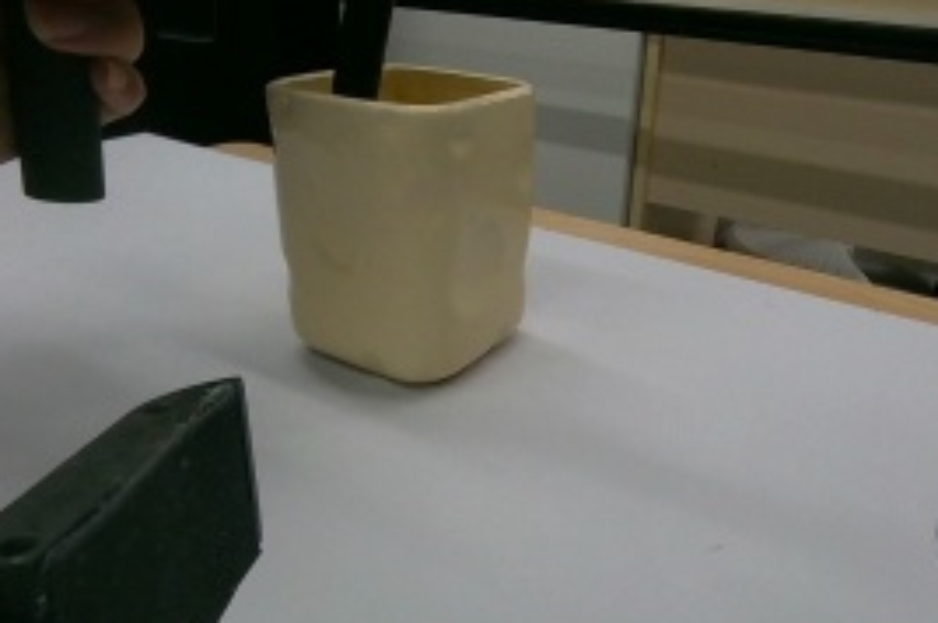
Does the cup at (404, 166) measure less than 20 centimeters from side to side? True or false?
True.
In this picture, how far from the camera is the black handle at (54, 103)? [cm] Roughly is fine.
23 centimeters.
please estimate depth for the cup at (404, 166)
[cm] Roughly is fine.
26 centimeters.
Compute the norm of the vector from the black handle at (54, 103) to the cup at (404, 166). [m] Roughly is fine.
0.11 meters.
